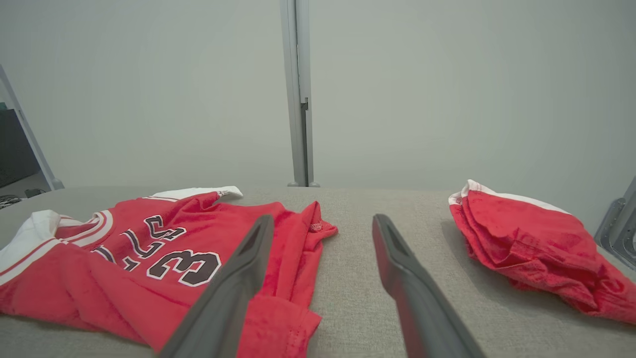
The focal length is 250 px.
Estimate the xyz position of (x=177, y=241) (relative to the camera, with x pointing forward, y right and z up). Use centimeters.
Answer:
(30.1, -17.0, -5.2)

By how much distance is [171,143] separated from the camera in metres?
0.832

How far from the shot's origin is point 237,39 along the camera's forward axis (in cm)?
66.5

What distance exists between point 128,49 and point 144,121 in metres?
0.209

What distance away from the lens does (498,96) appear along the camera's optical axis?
63.6cm

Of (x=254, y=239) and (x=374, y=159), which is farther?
(x=374, y=159)

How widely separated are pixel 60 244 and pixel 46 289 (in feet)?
0.156

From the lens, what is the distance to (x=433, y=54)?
61.6 centimetres

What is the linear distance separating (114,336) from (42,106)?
1.104m

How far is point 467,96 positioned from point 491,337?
0.651 meters

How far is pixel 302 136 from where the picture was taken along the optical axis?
0.782 m

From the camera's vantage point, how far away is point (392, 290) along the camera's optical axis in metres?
0.082

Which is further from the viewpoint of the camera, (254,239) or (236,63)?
(236,63)

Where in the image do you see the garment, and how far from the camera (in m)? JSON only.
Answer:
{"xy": [148, 253], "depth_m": 0.286}

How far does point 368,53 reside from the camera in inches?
25.04

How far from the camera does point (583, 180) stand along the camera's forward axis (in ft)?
2.287

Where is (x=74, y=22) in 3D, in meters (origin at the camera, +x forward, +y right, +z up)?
(0.688, -0.718, 0.527)

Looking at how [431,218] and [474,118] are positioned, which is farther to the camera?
[474,118]
